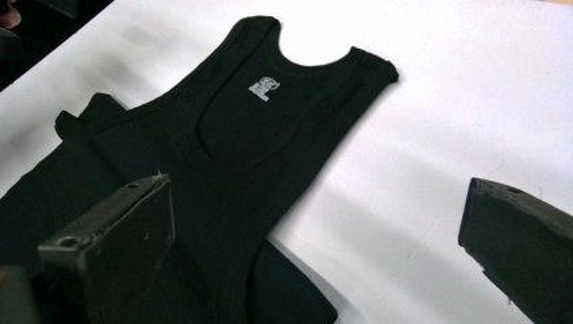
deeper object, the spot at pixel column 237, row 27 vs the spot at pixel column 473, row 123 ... The spot at pixel column 237, row 27
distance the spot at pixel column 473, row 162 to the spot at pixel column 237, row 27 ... 288 mm
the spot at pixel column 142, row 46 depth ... 405 mm
